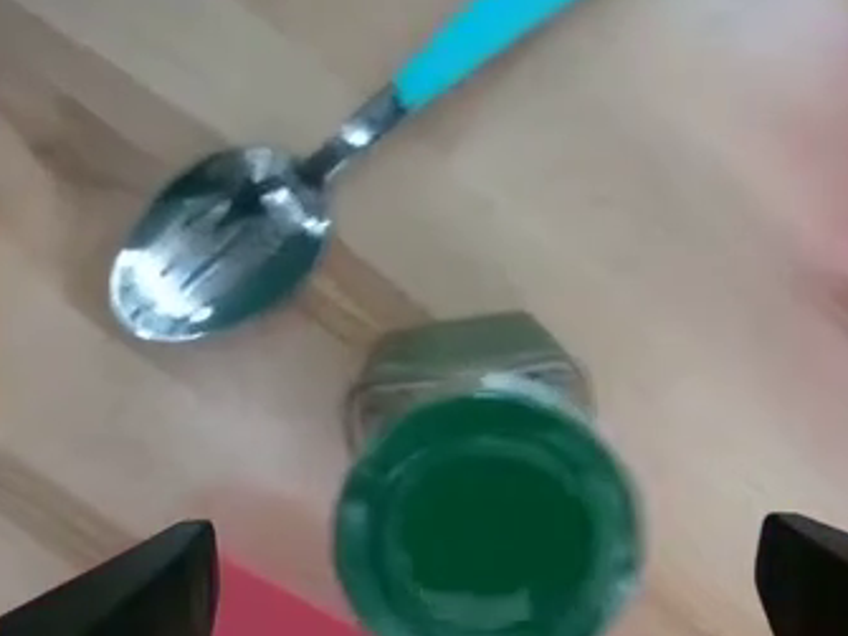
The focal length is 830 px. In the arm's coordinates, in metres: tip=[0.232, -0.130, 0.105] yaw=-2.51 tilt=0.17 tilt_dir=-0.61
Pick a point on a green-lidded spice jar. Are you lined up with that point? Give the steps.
Green-lidded spice jar: at (484, 520)
Where the gripper would land: (506, 538)
Error right in the picture ~ -0.003 m
Error up in the picture ~ 0.002 m
Picture right, in the arm's axes = (cos(yaw), sin(yaw)) = (cos(-2.51), sin(-2.51)) = (-0.807, -0.590)
Picture up, in the arm's axes = (-sin(yaw), cos(yaw)) = (0.590, -0.807)
Move = error right * picture right + error up * picture up = -0.003 * (-0.807, -0.590) + 0.002 * (0.590, -0.807) = (0.004, 0.000) m
New position = tip + move = (0.232, -0.130) + (0.004, 0.000) = (0.236, -0.130) m
Length of the move = sqrt(0.004**2 + 0.000**2) = 0.004 m
Lined up (within 0.02 m)? 0.004 < 0.02, so yes
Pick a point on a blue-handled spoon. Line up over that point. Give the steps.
Blue-handled spoon: at (307, 178)
Where the gripper would land: (506, 538)
Error right in the picture ~ -0.047 m
Error up in the picture ~ 0.058 m
Picture right, in the arm's axes = (cos(yaw), sin(yaw)) = (cos(-2.51), sin(-2.51)) = (-0.807, -0.590)
Picture up, in the arm's axes = (-sin(yaw), cos(yaw)) = (0.590, -0.807)
Move = error right * picture right + error up * picture up = -0.047 * (-0.807, -0.590) + 0.058 * (0.590, -0.807) = (0.072, -0.019) m
New position = tip + move = (0.232, -0.130) + (0.072, -0.019) = (0.304, -0.149) m
Length of the move = sqrt(0.072**2 + (-0.019)**2) = 0.074 m
Lined up already (within 0.02 m)? 0.074 >= 0.02, so no
